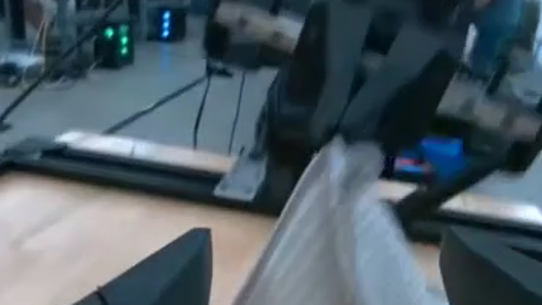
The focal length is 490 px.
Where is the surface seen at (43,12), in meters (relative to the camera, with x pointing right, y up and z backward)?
(-2.009, 1.231, -4.418)

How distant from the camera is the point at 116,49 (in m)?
5.038

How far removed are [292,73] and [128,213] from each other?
0.389 metres

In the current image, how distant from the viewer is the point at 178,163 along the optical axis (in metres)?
0.714

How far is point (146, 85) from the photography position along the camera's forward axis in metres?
4.556

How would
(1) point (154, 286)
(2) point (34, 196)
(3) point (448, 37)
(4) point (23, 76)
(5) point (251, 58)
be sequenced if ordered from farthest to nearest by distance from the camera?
(4) point (23, 76) > (2) point (34, 196) > (5) point (251, 58) > (3) point (448, 37) > (1) point (154, 286)

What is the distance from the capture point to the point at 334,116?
0.189m

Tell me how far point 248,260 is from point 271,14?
1.012ft

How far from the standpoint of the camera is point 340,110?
0.191 metres

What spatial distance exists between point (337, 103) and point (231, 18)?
0.094 metres

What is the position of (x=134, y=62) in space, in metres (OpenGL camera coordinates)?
(-1.445, 0.947, -5.288)

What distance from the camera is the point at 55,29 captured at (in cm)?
453.9

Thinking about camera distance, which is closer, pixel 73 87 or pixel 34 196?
pixel 34 196

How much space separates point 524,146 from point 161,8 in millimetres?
6024

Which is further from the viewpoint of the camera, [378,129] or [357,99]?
[378,129]

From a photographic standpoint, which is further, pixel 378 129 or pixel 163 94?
pixel 163 94

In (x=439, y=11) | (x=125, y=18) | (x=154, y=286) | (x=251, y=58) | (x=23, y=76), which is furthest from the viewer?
(x=125, y=18)

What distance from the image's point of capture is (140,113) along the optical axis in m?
3.746

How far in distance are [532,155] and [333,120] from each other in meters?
0.121

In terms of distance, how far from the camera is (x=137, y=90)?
436.3cm

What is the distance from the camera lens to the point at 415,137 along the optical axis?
0.237 meters

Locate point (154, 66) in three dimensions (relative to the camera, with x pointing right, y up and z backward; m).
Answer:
(-1.223, 0.905, -5.230)

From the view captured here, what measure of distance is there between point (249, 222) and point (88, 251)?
18.1 cm
